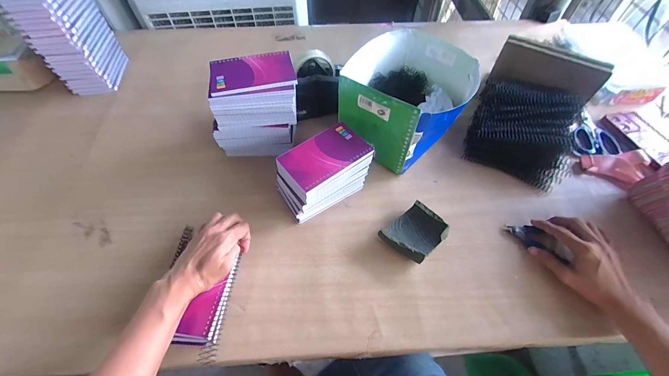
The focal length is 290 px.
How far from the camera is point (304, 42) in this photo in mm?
806

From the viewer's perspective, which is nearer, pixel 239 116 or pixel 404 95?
pixel 239 116

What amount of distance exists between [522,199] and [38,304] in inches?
31.24

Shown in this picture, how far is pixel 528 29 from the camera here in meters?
0.82

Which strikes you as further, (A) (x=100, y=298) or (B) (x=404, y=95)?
(B) (x=404, y=95)

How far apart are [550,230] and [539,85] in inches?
12.76

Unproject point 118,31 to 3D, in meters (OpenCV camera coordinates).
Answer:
(-0.665, -0.481, 0.894)

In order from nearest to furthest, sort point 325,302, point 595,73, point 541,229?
point 325,302 < point 541,229 < point 595,73

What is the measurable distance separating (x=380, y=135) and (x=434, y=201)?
15.2 cm

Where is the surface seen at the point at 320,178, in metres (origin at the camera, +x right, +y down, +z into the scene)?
(-0.020, -0.014, 0.424)

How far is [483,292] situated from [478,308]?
2.7cm

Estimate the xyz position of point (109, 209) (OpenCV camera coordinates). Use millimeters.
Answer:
(-396, 38, 512)

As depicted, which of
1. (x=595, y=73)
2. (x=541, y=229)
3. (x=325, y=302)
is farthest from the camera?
(x=595, y=73)

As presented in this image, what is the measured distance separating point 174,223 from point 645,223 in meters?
0.82

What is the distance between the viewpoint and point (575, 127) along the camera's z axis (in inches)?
24.27

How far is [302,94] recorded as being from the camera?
585mm

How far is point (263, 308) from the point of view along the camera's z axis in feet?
1.36

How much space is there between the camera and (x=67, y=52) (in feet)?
2.00

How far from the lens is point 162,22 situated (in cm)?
87.4

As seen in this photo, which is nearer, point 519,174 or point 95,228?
point 95,228

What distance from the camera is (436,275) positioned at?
1.438 ft

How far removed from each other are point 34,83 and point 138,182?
45.9 cm

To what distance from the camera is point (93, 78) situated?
2.170 ft
